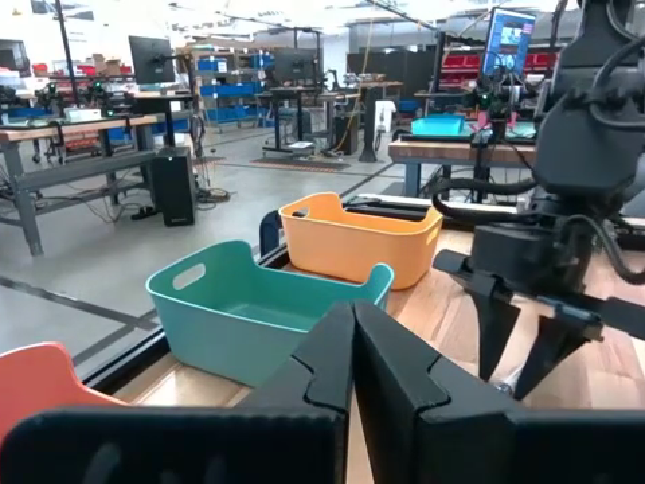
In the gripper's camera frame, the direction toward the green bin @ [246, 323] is down.
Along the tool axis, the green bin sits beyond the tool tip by 18.5 centimetres.
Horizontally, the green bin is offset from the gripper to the left.
